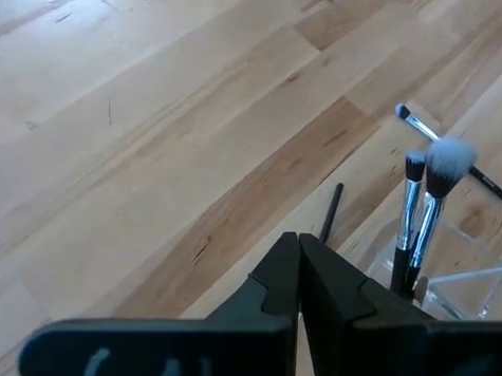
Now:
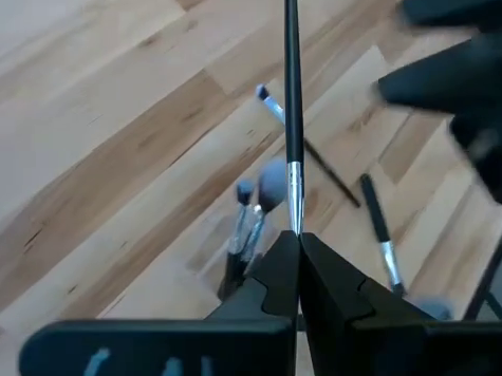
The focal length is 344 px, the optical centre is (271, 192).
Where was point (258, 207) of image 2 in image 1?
[427, 194]
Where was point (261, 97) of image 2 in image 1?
[402, 116]
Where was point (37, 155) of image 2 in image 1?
[204, 179]
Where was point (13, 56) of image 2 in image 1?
[188, 103]
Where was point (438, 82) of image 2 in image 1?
out of view
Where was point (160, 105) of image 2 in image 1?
[304, 131]
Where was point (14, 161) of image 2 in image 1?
[186, 184]
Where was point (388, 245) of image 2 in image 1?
out of view
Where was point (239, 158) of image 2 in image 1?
[386, 177]
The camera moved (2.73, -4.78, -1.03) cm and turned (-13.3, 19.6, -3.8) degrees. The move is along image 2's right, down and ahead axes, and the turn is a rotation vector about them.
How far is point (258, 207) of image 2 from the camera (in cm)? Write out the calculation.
Same point in image 1: (427, 194)
Lens distortion: small
With the camera's turn undone = (427, 194) rotated by (13.3, -19.6, 3.8) degrees = (303, 122)
Disparity in y = 122 - 207 = -85 px
Pixels from centre = 122 - 192 = -70 px
Depth = (focal length * move down - pixels from centre * move ahead) / disparity = (344 * (-4.78) - (-70) * (-1.03)) / (-85) = (-1644.32 - 72.1) / (-85) = -1716.42 / (-85) = 20.2 cm
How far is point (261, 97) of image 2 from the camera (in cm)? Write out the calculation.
Same point in image 1: (402, 116)
Lens distortion: small
With the camera's turn undone = (402, 116) rotated by (13.3, -19.6, 3.8) degrees = (290, 40)
Disparity in y = 40 - 97 = -57 px
Pixels from centre = 40 - 192 = -152 px
Depth = (focal length * move down - pixels from centre * move ahead) / disparity = (344 * (-4.78) - (-152) * (-1.03)) / (-57) = (-1644.32 - 156.56) / (-57) = -1800.88 / (-57) = 31.6 cm
